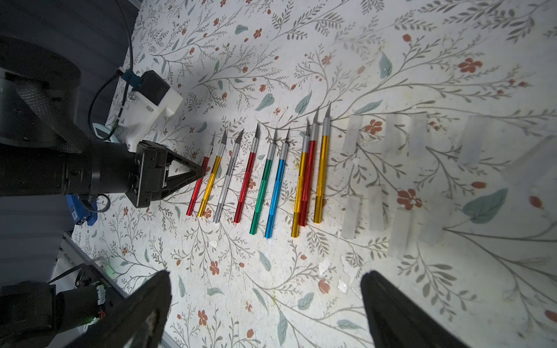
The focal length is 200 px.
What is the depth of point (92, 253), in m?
0.455
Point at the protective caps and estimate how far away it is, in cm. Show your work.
Position in the image: (351, 216)
Opposite edges: (347, 238), (355, 196)
Span in pixels = sqrt((355 - 347)^2 + (238 - 196)^2) = 43 px
Real span ≈ 4.1 cm
Distance from the camera = focal length * real span / span in pixels = 200 * 4.1 / 43 = 19.1 cm
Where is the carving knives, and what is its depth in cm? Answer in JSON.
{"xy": [263, 186], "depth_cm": 25.5}
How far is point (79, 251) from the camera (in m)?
0.489
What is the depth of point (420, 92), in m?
0.193
